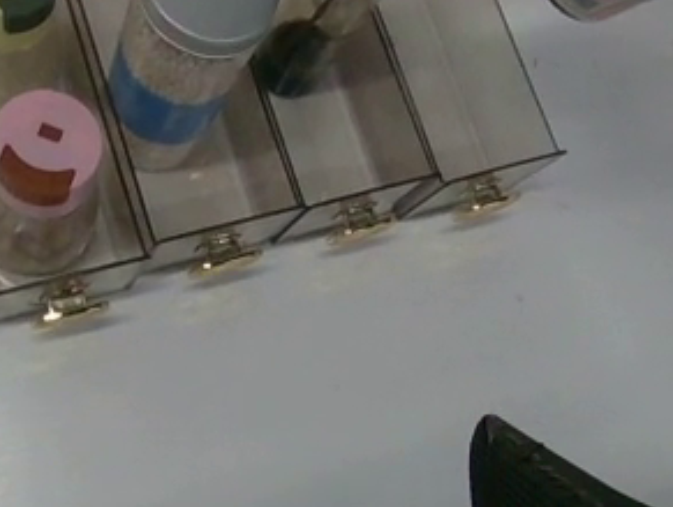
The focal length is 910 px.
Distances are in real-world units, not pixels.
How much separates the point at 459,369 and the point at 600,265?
0.125 meters

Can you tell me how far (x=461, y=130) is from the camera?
1.912 feet

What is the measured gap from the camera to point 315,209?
1.559 feet

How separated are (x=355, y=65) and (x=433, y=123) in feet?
0.197

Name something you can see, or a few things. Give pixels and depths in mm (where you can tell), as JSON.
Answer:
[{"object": "clear blue-label bottle", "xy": [193, 28]}, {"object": "pink-capped bottle", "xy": [45, 156], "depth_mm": 371}]

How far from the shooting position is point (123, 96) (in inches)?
17.12

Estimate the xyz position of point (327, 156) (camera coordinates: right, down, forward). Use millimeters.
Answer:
(-7, -56, 544)

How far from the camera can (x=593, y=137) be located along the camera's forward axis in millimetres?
619

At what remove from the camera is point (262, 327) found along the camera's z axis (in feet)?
1.639

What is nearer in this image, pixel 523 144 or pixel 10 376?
pixel 10 376

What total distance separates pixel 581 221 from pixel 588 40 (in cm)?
13.0

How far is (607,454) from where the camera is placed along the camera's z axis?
0.556 meters

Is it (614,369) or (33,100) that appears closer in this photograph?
(33,100)

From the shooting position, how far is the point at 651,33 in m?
0.662

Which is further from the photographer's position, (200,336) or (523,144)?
(523,144)

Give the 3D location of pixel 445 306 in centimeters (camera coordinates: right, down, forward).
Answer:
(6.3, 3.2, 54.5)

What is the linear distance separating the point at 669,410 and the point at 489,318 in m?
0.133

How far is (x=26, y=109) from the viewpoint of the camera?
1.228 ft
